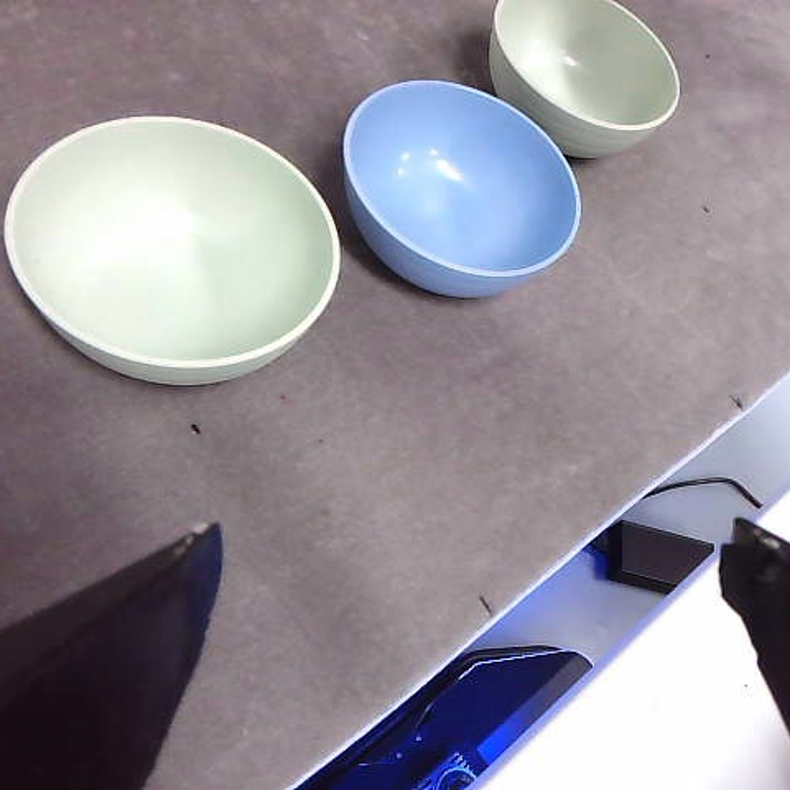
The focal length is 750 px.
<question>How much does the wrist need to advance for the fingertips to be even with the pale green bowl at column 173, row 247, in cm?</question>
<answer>27.9</answer>
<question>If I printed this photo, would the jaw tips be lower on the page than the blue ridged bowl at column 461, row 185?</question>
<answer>yes</answer>
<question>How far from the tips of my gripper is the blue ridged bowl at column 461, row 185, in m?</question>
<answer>0.386</answer>
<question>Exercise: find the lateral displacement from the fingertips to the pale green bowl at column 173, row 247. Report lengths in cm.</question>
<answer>left by 15.5</answer>
